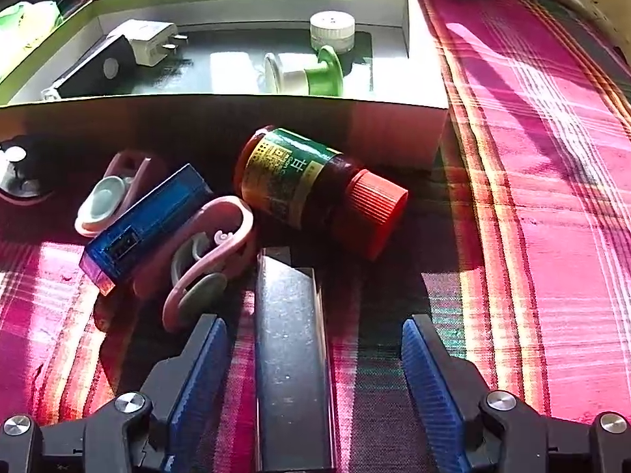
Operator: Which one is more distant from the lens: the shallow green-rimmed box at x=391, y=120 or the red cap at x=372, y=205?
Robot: I'd go with the shallow green-rimmed box.
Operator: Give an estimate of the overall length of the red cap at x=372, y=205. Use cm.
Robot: around 2.6 centimetres
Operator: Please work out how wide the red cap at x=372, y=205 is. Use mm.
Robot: roughly 18 millimetres
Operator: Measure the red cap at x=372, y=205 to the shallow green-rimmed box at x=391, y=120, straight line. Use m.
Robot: It comes to 0.045 metres.
